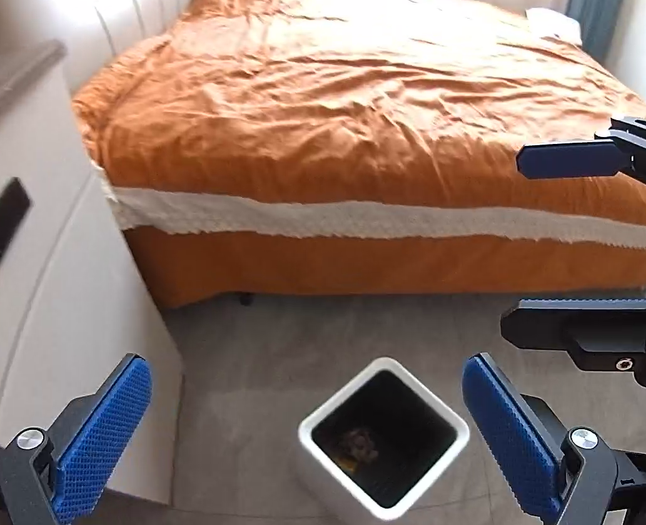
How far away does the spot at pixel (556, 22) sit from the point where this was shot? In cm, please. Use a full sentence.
Looking through the camera, the spot at pixel (556, 22) is about 139.7 cm away.
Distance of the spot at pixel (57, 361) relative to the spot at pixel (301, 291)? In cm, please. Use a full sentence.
Measured point to point, the spot at pixel (301, 291) and the spot at pixel (57, 361) are 62.4 cm apart.
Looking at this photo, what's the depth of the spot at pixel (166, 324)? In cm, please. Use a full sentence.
From where the picture was taken, the spot at pixel (166, 324) is about 95.2 cm away.
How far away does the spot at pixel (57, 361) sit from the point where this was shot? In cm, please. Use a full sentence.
The spot at pixel (57, 361) sits 31.0 cm from the camera.
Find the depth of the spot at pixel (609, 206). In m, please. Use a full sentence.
Looking through the camera, the spot at pixel (609, 206) is about 0.671 m away.
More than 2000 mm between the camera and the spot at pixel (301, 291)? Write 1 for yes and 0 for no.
0
